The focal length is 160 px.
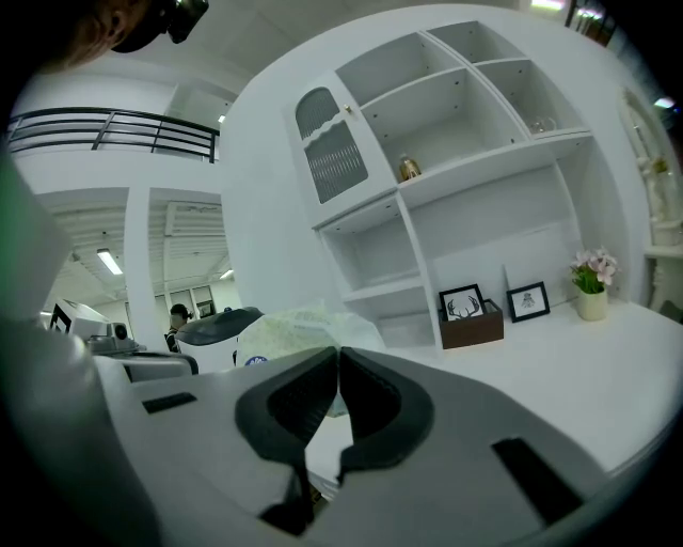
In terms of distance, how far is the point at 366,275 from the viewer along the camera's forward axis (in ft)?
2.359

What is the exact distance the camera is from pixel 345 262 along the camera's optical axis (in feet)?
1.978

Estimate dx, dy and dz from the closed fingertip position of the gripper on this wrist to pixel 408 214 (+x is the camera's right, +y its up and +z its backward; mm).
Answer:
(178, 202, -284)

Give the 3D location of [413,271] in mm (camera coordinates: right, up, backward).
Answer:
(284, -2, -616)

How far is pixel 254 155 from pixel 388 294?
149.3cm

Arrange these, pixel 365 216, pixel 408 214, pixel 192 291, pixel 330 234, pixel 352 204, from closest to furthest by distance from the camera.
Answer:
pixel 408 214 < pixel 352 204 < pixel 365 216 < pixel 330 234 < pixel 192 291

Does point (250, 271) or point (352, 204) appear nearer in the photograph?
point (352, 204)

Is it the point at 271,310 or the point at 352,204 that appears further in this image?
the point at 271,310

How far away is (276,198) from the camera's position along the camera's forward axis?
0.986 meters

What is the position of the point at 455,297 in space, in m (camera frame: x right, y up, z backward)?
(0.421, -0.098, -0.530)

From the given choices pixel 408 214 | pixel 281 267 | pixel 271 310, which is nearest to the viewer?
pixel 408 214

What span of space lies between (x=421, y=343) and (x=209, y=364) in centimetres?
92.8

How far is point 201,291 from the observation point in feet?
15.979

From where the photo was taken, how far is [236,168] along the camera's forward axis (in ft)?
4.151

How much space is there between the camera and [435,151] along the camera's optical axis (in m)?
0.496

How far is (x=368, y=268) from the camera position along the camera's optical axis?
0.711 meters

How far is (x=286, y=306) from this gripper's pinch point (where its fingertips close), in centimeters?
104.6

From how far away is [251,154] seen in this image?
111.7cm

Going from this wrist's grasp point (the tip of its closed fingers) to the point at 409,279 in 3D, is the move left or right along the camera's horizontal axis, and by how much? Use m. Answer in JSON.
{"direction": "right", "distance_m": 0.202}

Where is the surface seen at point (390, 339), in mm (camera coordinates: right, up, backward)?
(196, -282, -626)

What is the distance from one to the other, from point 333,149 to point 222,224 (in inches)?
113.45

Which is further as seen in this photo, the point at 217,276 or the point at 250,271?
the point at 217,276

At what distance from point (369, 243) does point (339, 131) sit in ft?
1.450

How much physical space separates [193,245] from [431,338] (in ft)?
13.201

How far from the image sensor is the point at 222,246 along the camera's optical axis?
322.2 cm

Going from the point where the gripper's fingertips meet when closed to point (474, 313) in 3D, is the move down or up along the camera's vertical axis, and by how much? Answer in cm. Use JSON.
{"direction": "down", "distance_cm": 9.2}

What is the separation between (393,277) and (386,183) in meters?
0.388
